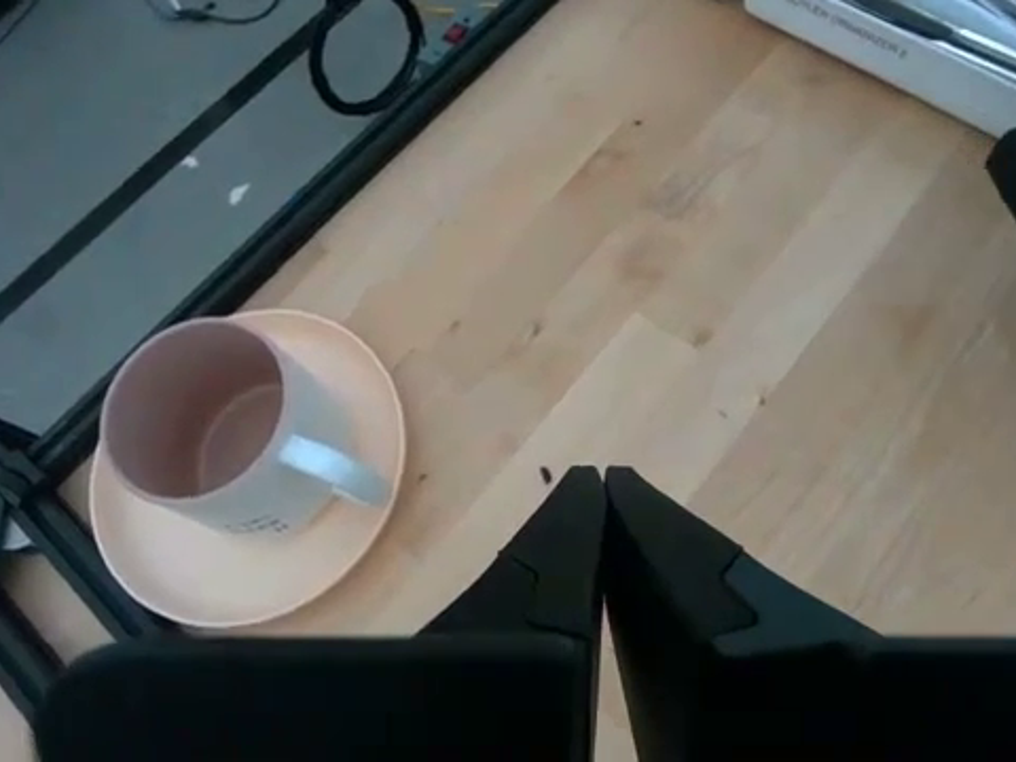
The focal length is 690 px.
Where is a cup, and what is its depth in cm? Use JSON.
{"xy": [225, 430], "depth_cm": 40.8}
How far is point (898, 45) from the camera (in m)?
0.431
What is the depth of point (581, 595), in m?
0.066
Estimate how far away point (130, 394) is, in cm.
34.1
